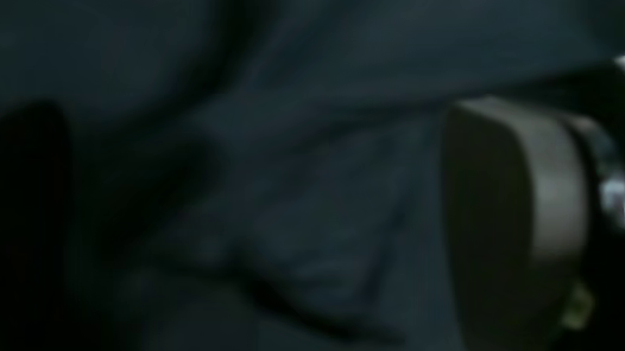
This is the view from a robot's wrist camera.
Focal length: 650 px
- what is distance of the spot at pixel <178, 198> to the camera
- It's roughly 15.4 cm from the lens.
- How far does the spot at pixel <408, 17> lie from the point of view of this shot?
- Approximately 19.7 cm.
- Where along the depth axis is the spot at pixel <512, 21>, counting from the camera?
- 22.2 cm from the camera.
- From where this photo was taken, how far away is the spot at pixel <260, 129>?
- Close to 16.1 cm.
- What's the camera's distance to the spot at pixel <227, 218>?
- About 16.0 cm.
